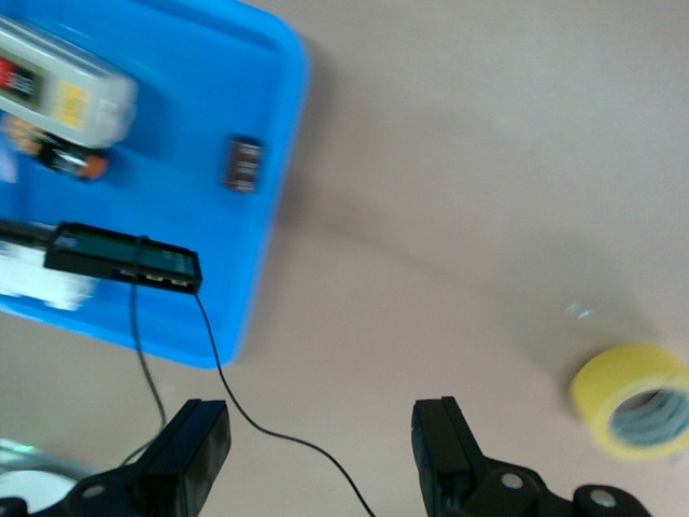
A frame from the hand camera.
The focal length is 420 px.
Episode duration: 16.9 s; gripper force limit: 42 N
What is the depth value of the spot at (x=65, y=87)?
29.7 cm

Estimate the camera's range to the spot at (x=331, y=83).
33.4 cm

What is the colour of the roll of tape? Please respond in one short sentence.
The roll of tape is yellow.

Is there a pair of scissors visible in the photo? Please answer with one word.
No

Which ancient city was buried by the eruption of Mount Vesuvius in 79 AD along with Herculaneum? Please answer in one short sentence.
The city of Pompeii was buried along with Herculaneum.

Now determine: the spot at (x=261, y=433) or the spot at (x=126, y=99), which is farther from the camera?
the spot at (x=261, y=433)

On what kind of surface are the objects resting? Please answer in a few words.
A plain, light beige surface.

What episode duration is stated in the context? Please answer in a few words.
16.9 s

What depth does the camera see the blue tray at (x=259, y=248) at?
36.7 cm

